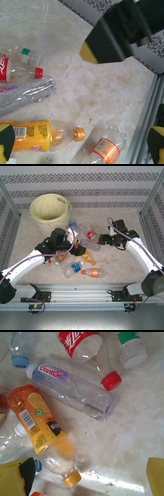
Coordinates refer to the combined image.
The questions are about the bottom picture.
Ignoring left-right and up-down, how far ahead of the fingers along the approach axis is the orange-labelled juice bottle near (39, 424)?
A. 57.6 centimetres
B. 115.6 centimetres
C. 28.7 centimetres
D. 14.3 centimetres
D
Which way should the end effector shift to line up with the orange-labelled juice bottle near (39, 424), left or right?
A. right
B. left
B
